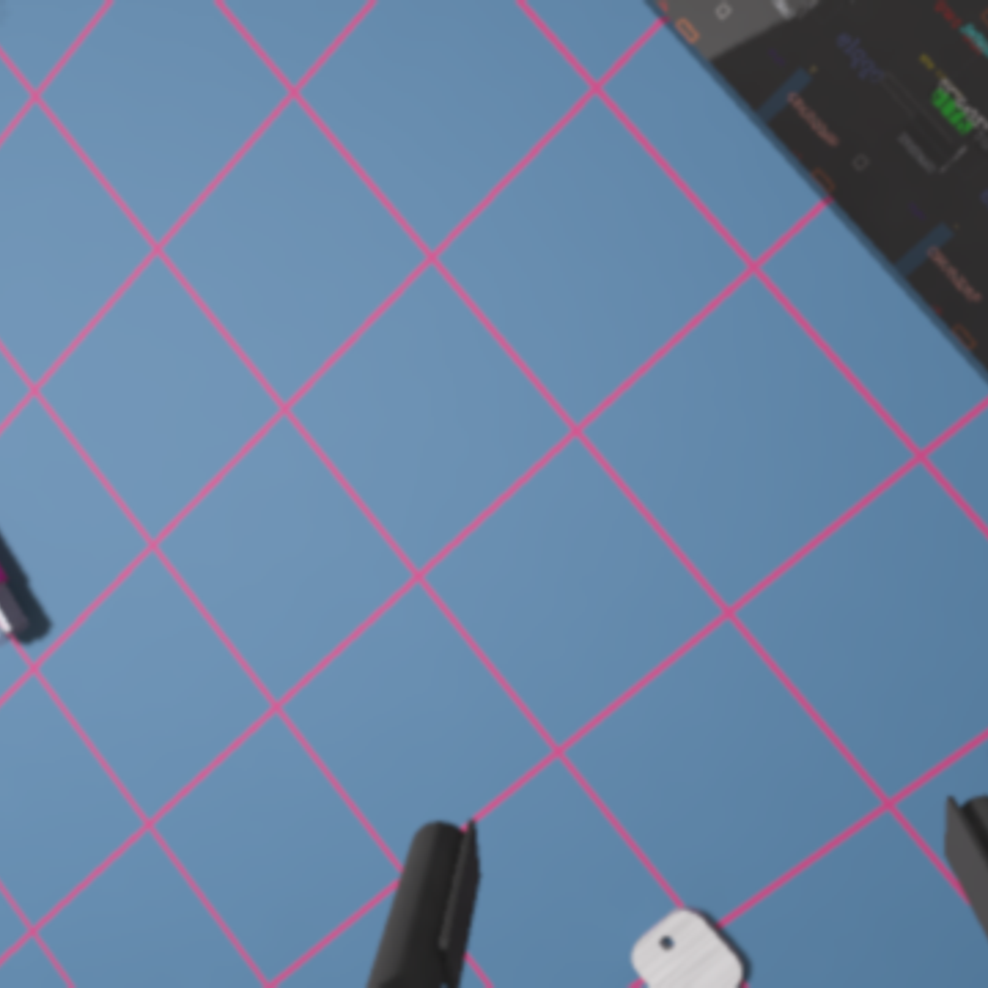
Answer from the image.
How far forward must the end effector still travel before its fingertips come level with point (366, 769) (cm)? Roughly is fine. Point (366, 769) is 11 centimeters ahead.
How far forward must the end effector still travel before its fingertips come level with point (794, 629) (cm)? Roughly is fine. Point (794, 629) is 9 centimeters ahead.
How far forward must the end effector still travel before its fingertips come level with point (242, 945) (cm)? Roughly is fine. Point (242, 945) is 11 centimeters ahead.
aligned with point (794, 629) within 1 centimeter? no
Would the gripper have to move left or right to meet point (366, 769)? left
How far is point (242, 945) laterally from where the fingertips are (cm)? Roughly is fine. Maybe 12 centimeters left.
